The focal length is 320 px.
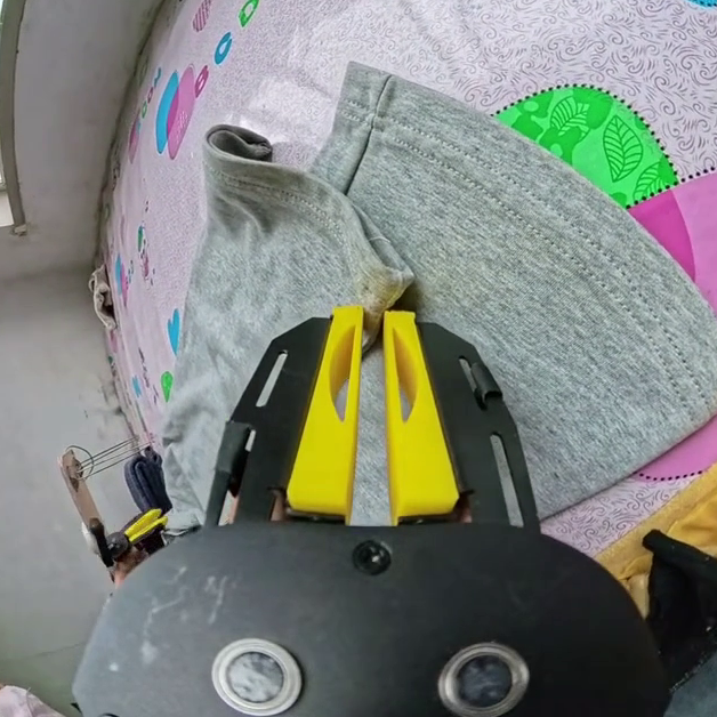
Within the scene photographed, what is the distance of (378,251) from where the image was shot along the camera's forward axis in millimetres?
140

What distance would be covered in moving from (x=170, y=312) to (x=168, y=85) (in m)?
0.34

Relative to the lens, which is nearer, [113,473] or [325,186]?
[325,186]

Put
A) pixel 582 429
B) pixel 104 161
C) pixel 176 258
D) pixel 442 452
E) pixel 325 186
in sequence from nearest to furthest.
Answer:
pixel 442 452, pixel 582 429, pixel 325 186, pixel 176 258, pixel 104 161

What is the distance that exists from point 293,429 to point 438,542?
4.1 centimetres

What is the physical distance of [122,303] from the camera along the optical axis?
0.73 meters

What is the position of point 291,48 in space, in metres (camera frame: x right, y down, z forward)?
(-0.049, -0.209, 0.151)

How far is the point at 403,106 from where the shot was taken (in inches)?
4.54

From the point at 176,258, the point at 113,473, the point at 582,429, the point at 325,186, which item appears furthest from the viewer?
the point at 113,473

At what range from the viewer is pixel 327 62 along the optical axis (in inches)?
5.40

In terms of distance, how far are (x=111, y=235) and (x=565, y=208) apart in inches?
43.63

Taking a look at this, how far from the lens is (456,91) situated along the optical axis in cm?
10.1

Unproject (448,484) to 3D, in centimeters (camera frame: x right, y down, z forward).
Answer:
(1.9, 2.8, 6.6)

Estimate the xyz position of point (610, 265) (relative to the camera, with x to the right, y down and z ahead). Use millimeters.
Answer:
(85, -28, 85)

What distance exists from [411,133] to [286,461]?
0.448ft

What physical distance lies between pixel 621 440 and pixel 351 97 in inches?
7.88

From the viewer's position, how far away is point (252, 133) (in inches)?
6.78

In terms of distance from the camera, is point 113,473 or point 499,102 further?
point 113,473

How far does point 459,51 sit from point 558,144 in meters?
0.06

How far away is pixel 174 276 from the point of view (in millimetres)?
370

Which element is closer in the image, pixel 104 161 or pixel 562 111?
pixel 562 111

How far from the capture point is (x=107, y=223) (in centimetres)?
80.0

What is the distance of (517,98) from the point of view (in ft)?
0.29
